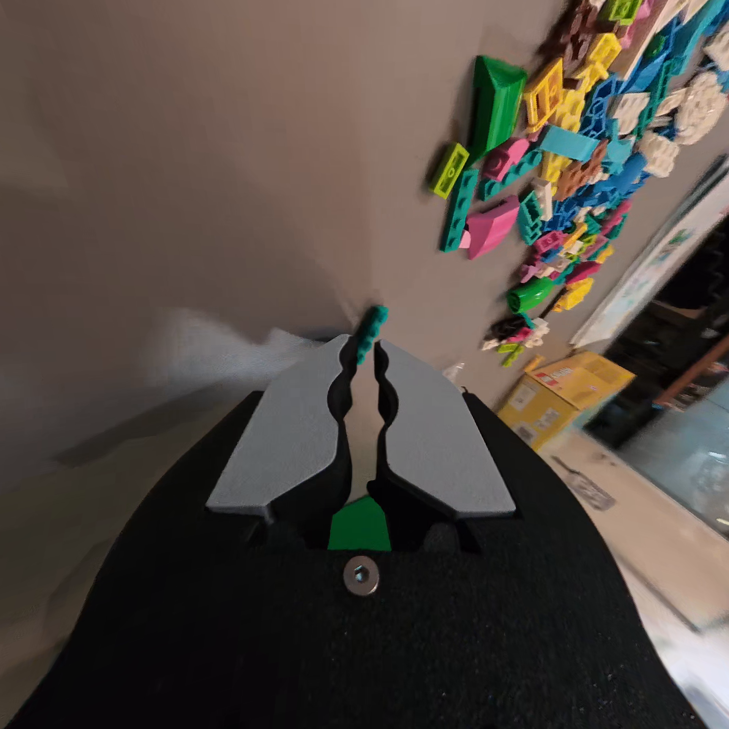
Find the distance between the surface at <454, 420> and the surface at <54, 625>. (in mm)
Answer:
approx. 229mm
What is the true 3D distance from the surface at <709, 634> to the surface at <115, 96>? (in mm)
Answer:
approx. 5050mm
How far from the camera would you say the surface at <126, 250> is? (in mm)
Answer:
approx. 77mm
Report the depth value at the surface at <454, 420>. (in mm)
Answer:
approx. 84mm
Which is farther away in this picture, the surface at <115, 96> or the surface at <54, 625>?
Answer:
the surface at <54, 625>
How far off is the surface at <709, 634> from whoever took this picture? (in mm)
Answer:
approx. 2876mm
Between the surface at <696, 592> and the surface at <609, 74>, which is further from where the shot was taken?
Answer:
the surface at <696, 592>
